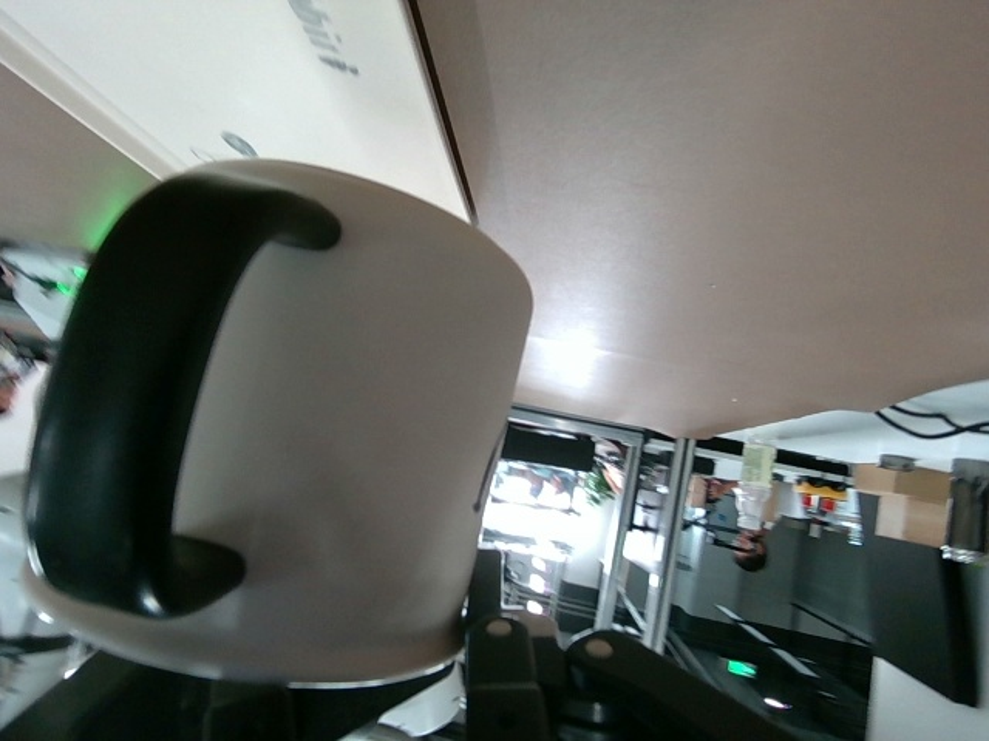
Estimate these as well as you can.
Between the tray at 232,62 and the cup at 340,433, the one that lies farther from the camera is the tray.
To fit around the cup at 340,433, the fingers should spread 0.072 m.
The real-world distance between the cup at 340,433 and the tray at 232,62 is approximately 0.253 m.
